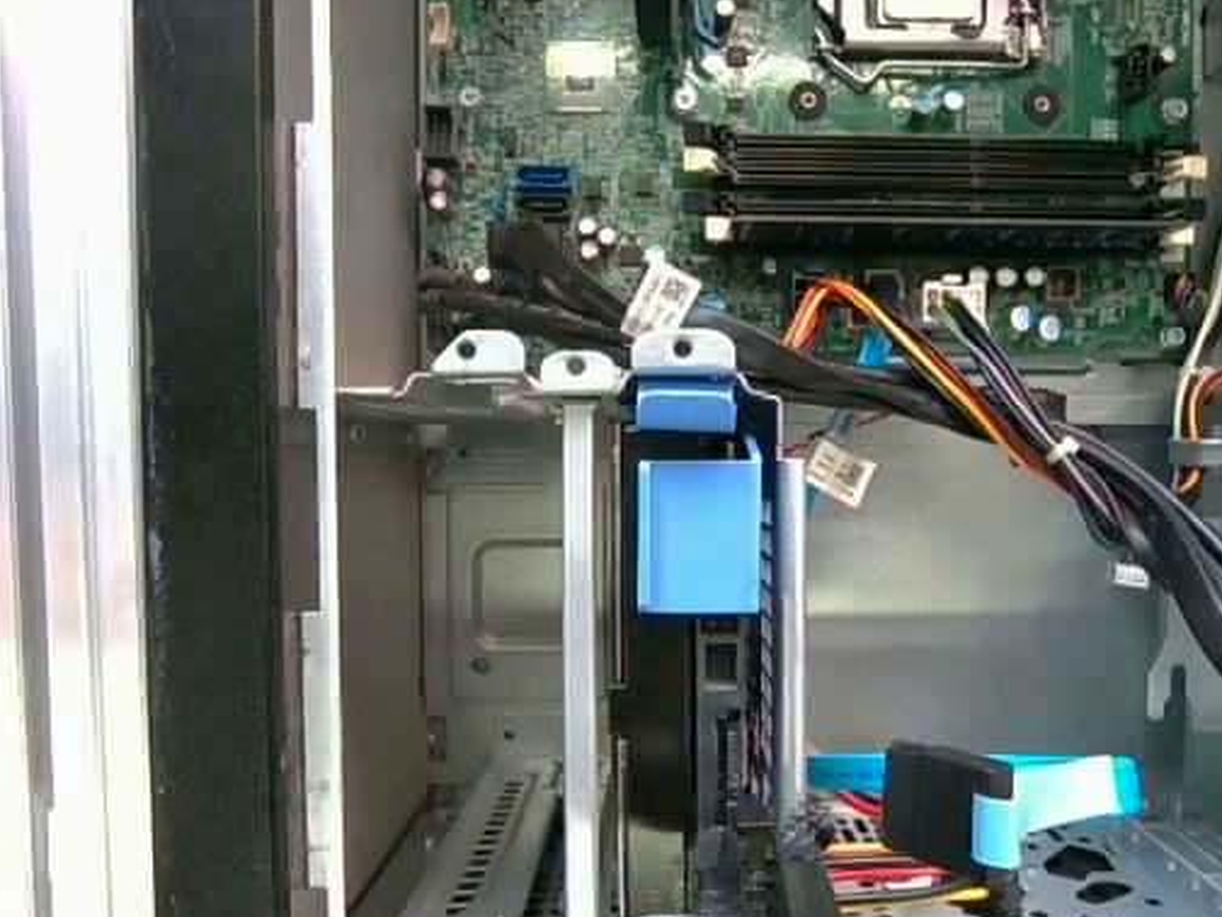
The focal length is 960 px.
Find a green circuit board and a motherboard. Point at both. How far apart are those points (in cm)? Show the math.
Green circuit board: at (500, 57), depth ≈ 29.6 cm
Motherboard: at (922, 105), depth ≈ 29.9 cm
Offset across the image ≈ 13.2 cm
Depth offset = 29.9 - 29.6 = 0.3 cm
Total distance = √(offset across the image² + depth offset²) = √(13.2² + 0.3²) = 13.2 cm
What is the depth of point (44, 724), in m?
0.316
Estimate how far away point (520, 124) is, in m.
0.297
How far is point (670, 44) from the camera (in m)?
0.298
